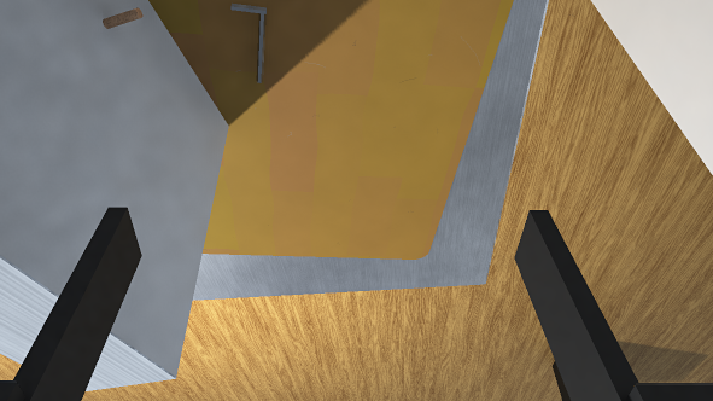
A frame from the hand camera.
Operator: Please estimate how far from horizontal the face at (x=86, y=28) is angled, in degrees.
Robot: 90
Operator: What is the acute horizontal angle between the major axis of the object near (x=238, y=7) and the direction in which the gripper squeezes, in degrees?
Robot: 83
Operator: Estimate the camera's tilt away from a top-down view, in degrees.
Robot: 50
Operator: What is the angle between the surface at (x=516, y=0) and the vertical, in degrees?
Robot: 88
